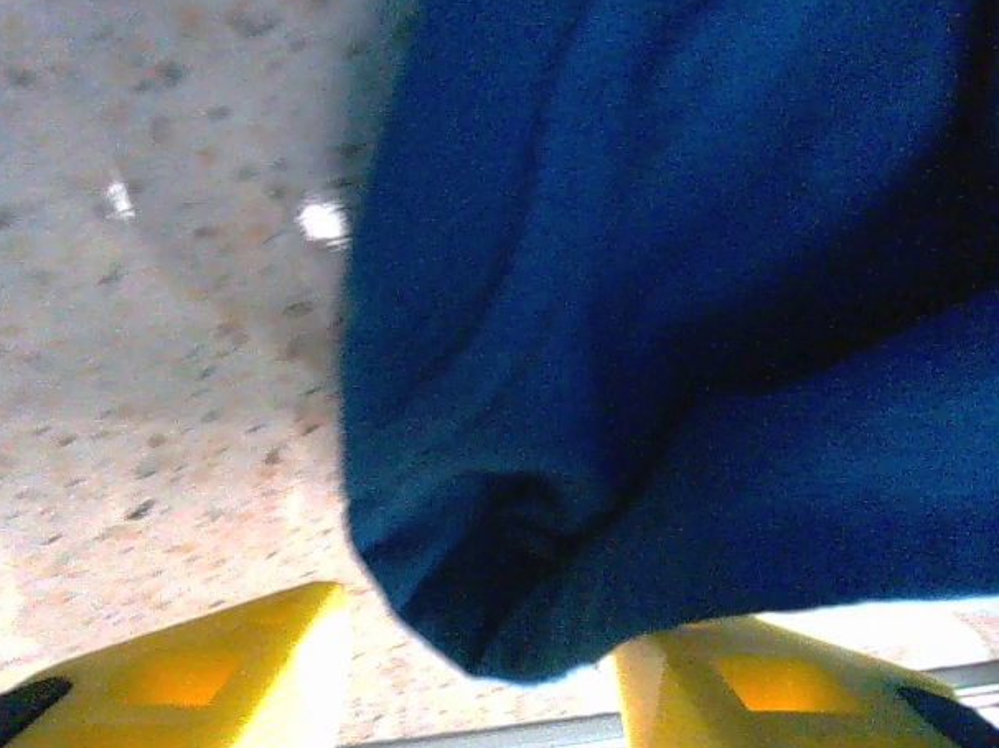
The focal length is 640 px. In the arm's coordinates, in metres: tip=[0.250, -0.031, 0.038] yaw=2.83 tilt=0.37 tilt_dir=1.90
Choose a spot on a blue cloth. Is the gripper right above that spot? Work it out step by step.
Blue cloth: pixel (671, 348)
Where the gripper would land: (465, 553)
Offset right in the image: about 0.033 m
Offset up in the image: about 0.029 m
Image right, in the arm's axes = (cos(yaw), sin(yaw)) = (cos(2.83), sin(2.83)) = (-0.952, 0.307)
Image up, in the arm's axes = (-sin(yaw), cos(yaw)) = (-0.307, -0.952)
Move = offset right * image right + offset up * image up = 0.033 * (-0.952, 0.307) + 0.029 * (-0.307, -0.952) = (-0.040, -0.017) m
Target = tip + move = (0.250, -0.031) + (-0.040, -0.017) = (0.210, -0.048) m
Distance to move = sqrt((-0.040)^2 + (-0.017)^2) = 0.043 m
Lined up (within 0.02 m)? 0.043 >= 0.02, so no
